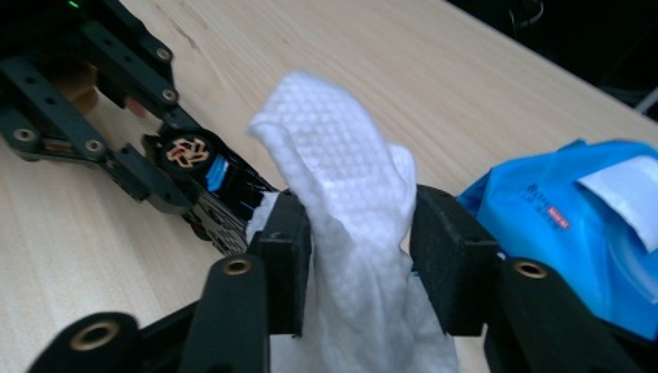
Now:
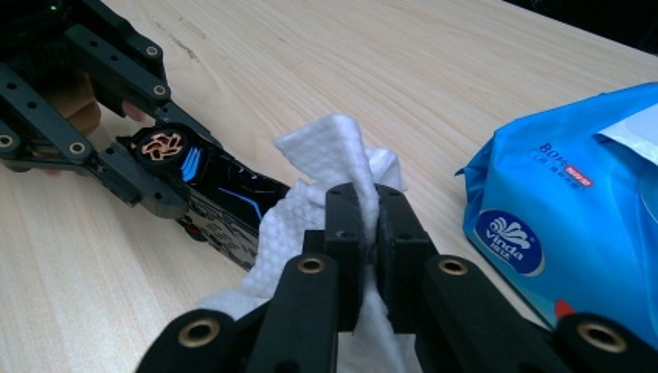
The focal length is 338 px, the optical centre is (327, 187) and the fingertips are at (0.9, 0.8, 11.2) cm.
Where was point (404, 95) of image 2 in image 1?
[400, 114]
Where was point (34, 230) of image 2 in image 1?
[25, 216]
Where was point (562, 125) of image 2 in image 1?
[548, 169]
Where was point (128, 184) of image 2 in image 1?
[139, 182]
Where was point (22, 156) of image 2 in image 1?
[39, 149]
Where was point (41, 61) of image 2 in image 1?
[51, 51]
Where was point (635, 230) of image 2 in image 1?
[601, 273]
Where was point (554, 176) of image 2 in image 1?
[538, 215]
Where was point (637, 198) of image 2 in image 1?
[604, 243]
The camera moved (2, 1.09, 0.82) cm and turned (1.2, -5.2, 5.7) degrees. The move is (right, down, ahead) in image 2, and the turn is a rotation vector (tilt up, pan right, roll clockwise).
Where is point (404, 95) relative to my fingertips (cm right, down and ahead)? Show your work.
Match in image 1: (400, 114)
Lens distortion: small
Corrected for the turn = (400, 114) rotated by (-1.2, 5.2, -5.7) degrees = (425, 111)
Shift in x = 425 − 404 = 21 px
Pixels from centre = 425 − 327 = 98 px
Depth = (focal length × move right − pixels from centre × move ahead) ÷ shift = (338 × 2 − 98 × 0.82) ÷ 21 = (676 − 80.36) ÷ 21 = 595.64 ÷ 21 = 28.4 cm
Right of the camera = (x − centre x) × depth ÷ focal length = (404 − 327) × 28.4 ÷ 338 = 6.5 cm
Down from the camera = (y − centre y) × depth ÷ focal length = (95 − 187) × 28.4 ÷ 338 = -7.7 cm
Offset = (right, down, depth) − fingertips = (6.5, -7.7, 28.4) − (0.9, 0.8, 11.2) = (5.6, -8.5, 17.2) cm
Between the fingers? no
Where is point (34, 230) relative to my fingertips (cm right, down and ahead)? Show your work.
Match in image 1: (25, 216)
Lens distortion: small
Corrected for the turn = (25, 216) rotated by (-1.2, 5.2, -5.7) degrees = (80, 247)
Shift in x = 80 − 34 = 46 px
Pixels from centre = 80 − 327 = -247 px
Depth = (focal length × move right − pixels from centre × move ahead) ÷ shift = (338 × 2 − (-247) × 0.82) ÷ 46 = (676 − (-202.54)) ÷ 46 = 878.54 ÷ 46 = 19.1 cm
Right of the camera = (x − centre x) × depth ÷ focal length = (34 − 327) × 19.1 ÷ 338 = -16.6 cm
Down from the camera = (y − centre y) × depth ÷ focal length = (230 − 187) × 19.1 ÷ 338 = 2.4 cm
Offset = (right, down, depth) − fingertips = (-16.6, 2.4, 19.1) − (0.9, 0.8, 11.2) = (-17.5, 1.6, 7.9) cm
Between the fingers? no
